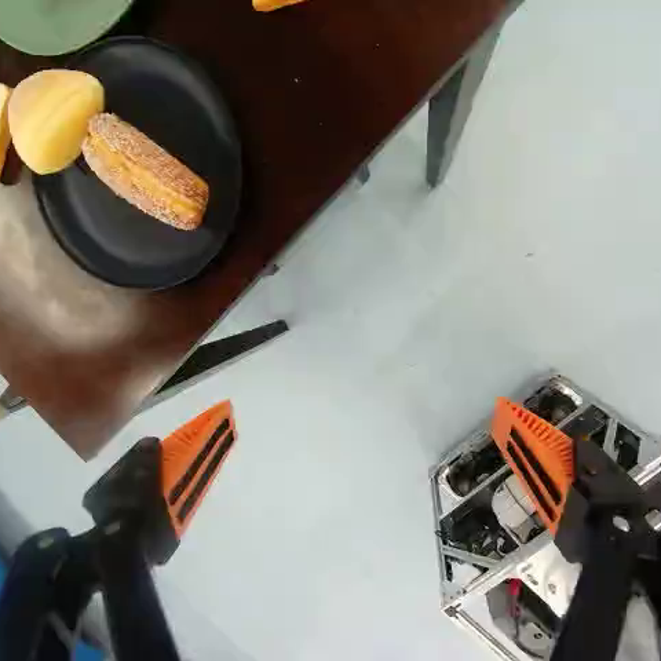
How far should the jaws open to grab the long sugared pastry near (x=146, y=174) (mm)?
61 mm.
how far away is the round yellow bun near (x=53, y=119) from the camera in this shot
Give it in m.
0.314 m.
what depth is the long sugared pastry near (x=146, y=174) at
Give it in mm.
310 mm.
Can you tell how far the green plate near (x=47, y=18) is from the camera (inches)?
13.2 in.
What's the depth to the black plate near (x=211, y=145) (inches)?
13.5 in.
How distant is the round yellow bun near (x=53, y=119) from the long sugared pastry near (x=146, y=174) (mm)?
118 mm.
